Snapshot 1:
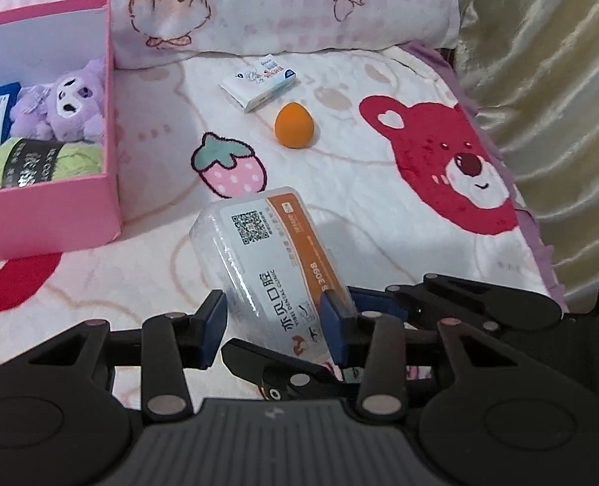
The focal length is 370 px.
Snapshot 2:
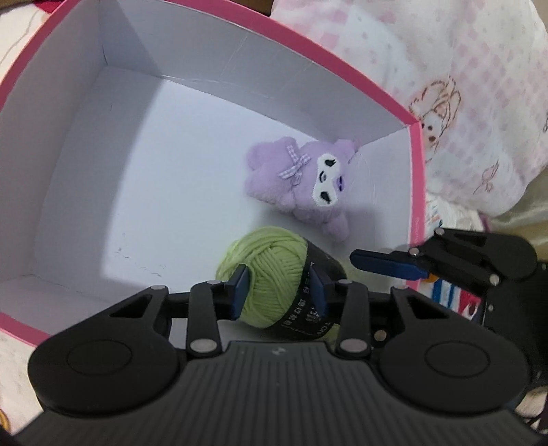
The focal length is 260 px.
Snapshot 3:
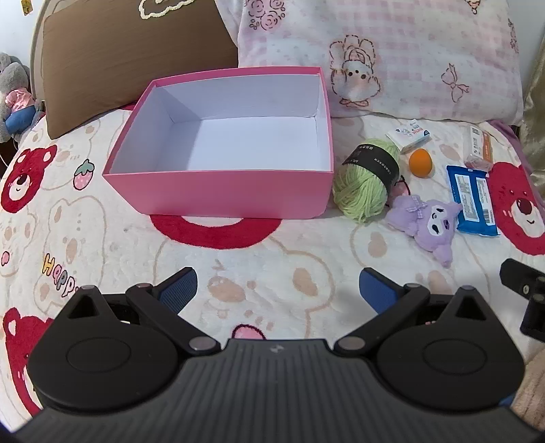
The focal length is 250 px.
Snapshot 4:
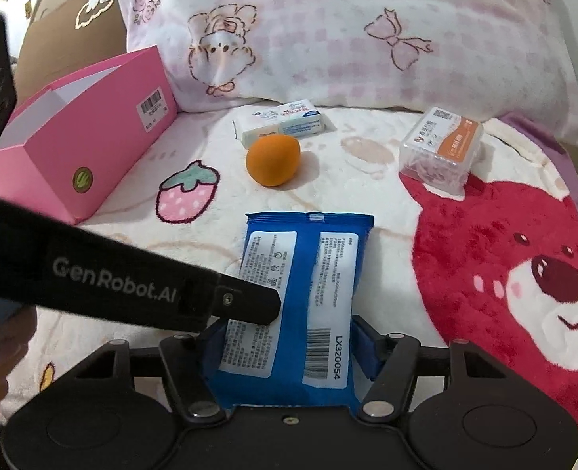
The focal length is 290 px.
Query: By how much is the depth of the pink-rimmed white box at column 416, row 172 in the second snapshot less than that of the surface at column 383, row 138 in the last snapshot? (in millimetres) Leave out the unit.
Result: 70
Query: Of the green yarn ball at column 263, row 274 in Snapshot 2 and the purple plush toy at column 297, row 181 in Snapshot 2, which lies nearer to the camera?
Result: green yarn ball
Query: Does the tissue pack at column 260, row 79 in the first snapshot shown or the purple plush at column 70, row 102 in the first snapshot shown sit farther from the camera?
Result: tissue pack
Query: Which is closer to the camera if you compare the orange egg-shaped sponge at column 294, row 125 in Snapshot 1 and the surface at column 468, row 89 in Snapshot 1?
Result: orange egg-shaped sponge at column 294, row 125 in Snapshot 1
